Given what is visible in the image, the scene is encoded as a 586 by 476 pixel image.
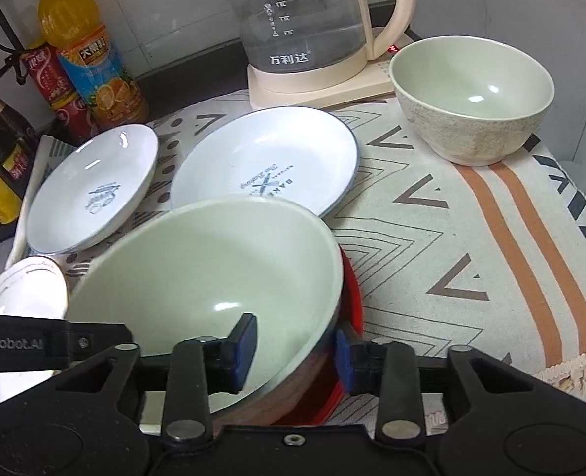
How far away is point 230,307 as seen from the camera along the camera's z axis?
0.211 m

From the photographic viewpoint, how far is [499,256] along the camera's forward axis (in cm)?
24.5

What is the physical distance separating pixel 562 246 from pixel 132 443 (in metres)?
0.303

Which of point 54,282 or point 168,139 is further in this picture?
point 168,139

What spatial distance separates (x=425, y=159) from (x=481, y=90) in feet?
0.345

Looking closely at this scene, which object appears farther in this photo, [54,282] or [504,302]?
[54,282]

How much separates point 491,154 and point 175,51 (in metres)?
0.471

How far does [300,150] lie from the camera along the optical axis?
1.163ft

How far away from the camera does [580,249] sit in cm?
22.6

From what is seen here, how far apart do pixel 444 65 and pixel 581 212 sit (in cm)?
19.7

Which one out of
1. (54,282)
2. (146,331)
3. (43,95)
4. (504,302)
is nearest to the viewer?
(146,331)

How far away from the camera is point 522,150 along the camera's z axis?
29.1 centimetres

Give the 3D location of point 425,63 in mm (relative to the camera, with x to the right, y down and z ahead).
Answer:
(133, -175, 321)

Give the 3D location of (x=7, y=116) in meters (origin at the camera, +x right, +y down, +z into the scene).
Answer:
(-0.427, -0.181, 0.402)

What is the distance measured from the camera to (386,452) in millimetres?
52

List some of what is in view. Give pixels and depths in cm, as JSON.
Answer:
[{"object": "kettle", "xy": [308, 18], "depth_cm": 31.5}, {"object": "small green bowl", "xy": [472, 100], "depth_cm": 32.8}, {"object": "tabletop", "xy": [480, 246], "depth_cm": 25.5}]

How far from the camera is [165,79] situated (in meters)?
0.504

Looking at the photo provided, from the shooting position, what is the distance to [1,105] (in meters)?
0.395
